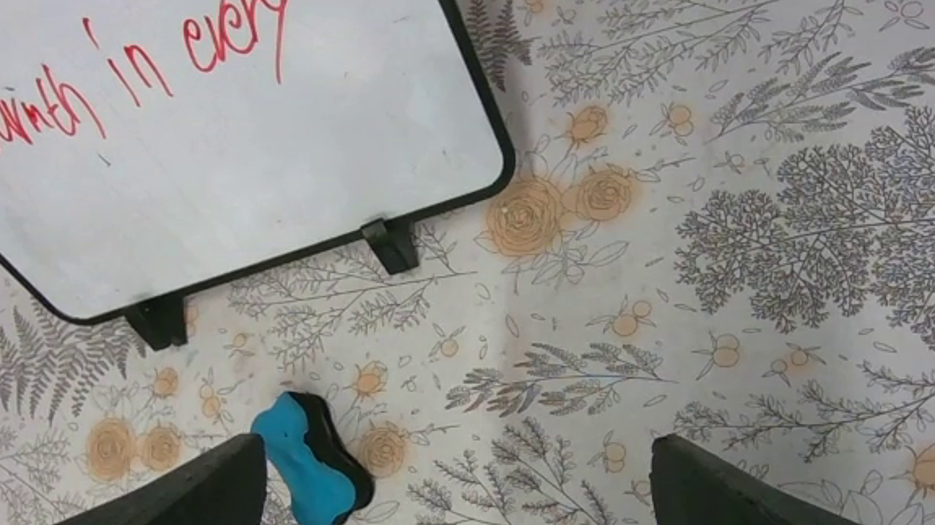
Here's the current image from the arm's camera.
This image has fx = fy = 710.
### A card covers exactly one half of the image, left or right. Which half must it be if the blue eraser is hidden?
left

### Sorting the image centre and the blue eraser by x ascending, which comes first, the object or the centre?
the object

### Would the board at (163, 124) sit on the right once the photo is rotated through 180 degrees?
yes

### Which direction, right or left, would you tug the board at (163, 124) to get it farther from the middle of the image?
left

